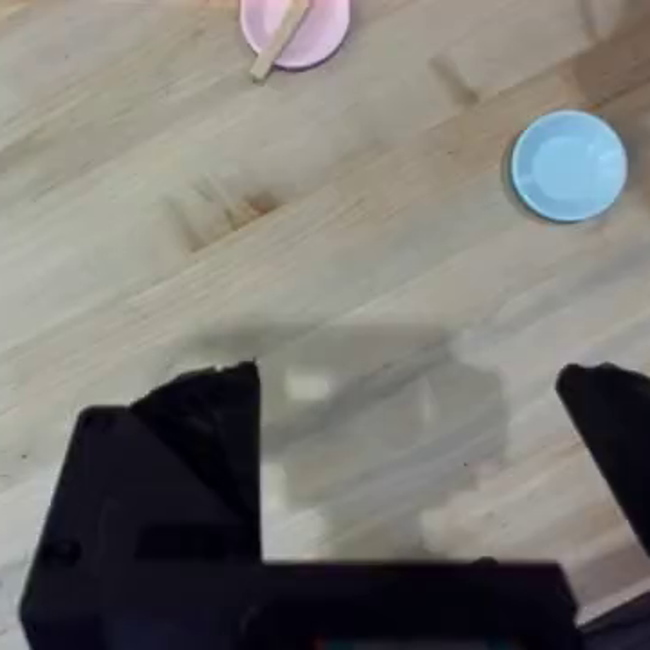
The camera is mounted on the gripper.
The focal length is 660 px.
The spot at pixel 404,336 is 0.0 cm above the work surface.
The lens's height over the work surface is 47.6 cm.
